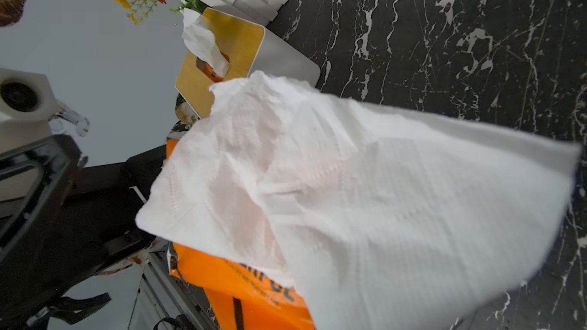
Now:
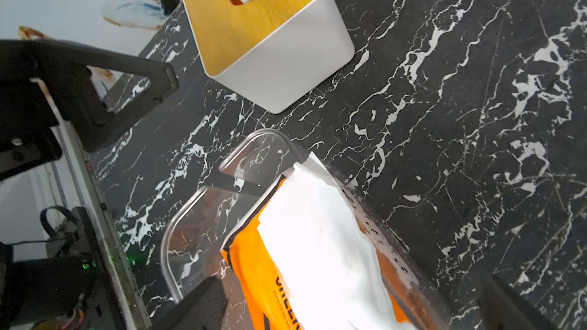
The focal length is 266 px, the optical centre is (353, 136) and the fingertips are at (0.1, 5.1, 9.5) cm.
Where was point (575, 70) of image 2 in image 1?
out of view
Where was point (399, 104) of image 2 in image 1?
[365, 79]
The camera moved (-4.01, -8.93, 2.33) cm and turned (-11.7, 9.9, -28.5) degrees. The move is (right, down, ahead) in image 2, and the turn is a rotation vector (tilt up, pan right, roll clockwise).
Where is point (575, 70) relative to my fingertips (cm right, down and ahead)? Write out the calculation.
Match in image 1: out of view, so can't triangulate
Depth by eye ≈ 22.7 cm
Right of the camera ≈ 19.1 cm
Down from the camera ≈ -5.3 cm
From the fingertips = (right, down, depth) - fingertips = (19.1, -5.3, 22.7) - (0.1, 5.1, 9.5) = (19.0, -10.4, 13.2) cm
Between the fingers? no
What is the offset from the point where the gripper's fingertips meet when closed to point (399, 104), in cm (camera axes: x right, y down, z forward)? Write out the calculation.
Match in image 1: (365, 79)
Lens distortion: small
Corrected for the turn = (365, 79) rotated by (11.7, -9.9, 28.5) degrees = (361, 23)
Shift in y = 23 - 104 = -81 px
Pixels from centre = 23 - 136 = -113 px
Depth = (focal length · move down - pixels from centre · move ahead) / shift = (266 · (-8.93) - (-113) · 2.33) / (-81) = (-2375.38 - (-263.29)) / (-81) = -2112.09 / (-81) = 26.1 cm
Right of the camera ≈ 4.6 cm
Down from the camera ≈ -3.0 cm
From the fingertips = (right, down, depth) - fingertips = (4.6, -3.0, 26.1) - (0.1, 5.1, 9.5) = (4.5, -8.1, 16.6) cm
Between the fingers? no
